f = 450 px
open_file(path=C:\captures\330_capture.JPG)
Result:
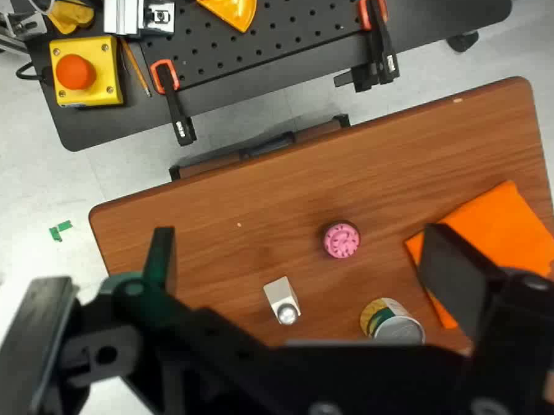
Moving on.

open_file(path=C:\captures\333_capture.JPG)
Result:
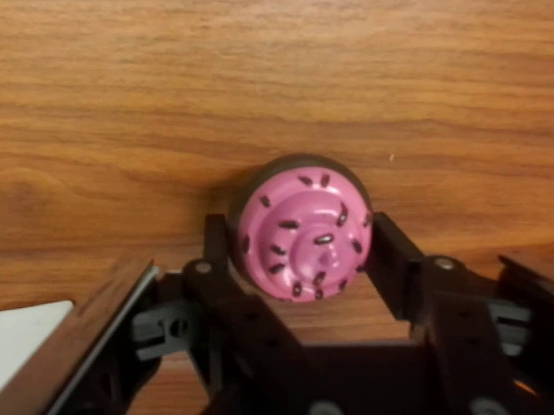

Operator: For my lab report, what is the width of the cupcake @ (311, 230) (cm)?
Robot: 4.6
